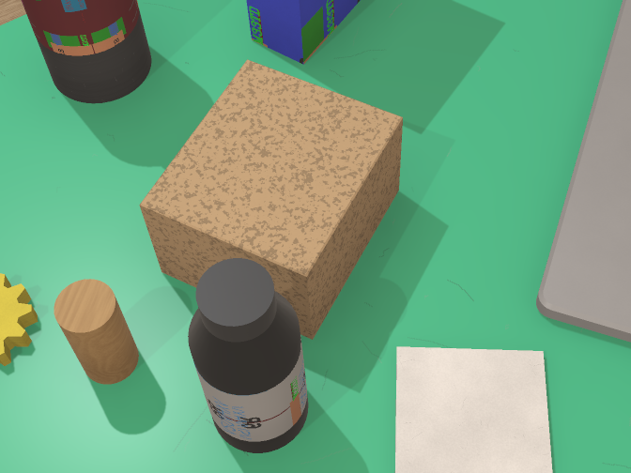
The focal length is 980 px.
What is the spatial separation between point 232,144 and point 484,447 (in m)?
0.186

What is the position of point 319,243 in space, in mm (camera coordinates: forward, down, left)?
(443, 3, -2)

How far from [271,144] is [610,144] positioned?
190 millimetres

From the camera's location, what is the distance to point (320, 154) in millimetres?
470

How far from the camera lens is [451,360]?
47.3 cm

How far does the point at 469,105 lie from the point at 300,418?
21.7 cm

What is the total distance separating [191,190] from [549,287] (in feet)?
0.597

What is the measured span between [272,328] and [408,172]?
0.605 feet

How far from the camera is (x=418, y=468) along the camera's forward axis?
444 mm

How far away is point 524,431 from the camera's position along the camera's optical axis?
1.482ft

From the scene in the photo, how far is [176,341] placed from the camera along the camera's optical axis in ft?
1.606

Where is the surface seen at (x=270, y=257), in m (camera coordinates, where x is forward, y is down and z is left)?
(0.440, 0.009, 0.020)

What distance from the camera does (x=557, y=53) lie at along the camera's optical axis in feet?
1.916

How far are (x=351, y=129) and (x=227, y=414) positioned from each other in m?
0.151

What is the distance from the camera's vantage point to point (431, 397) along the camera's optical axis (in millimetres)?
463

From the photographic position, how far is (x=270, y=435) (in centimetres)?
44.1

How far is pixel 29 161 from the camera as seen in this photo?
554 millimetres

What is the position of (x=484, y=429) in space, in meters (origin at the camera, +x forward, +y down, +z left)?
(0.453, 0.089, -0.079)
